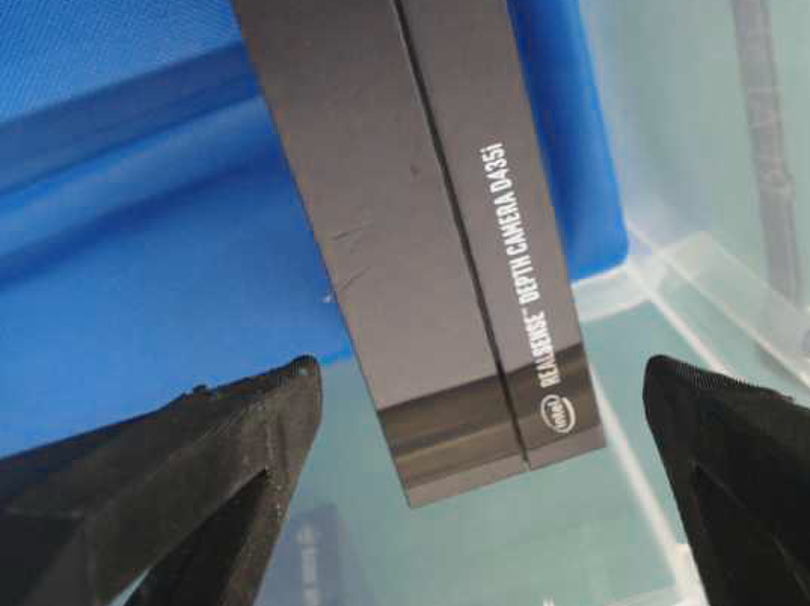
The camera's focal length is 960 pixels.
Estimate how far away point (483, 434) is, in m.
0.235
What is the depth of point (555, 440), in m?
0.239
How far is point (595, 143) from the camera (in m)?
0.294
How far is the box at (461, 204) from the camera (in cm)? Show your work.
True size ≈ 5.2 cm
Opposite edges: (320, 249), (546, 178)
Size in pixels = sqrt((546 - 320)^2 + (249 - 178)^2) = 237 px
Distance = focal length * true size / size in pixels = 960 * 5.2 / 237 = 21.1 cm
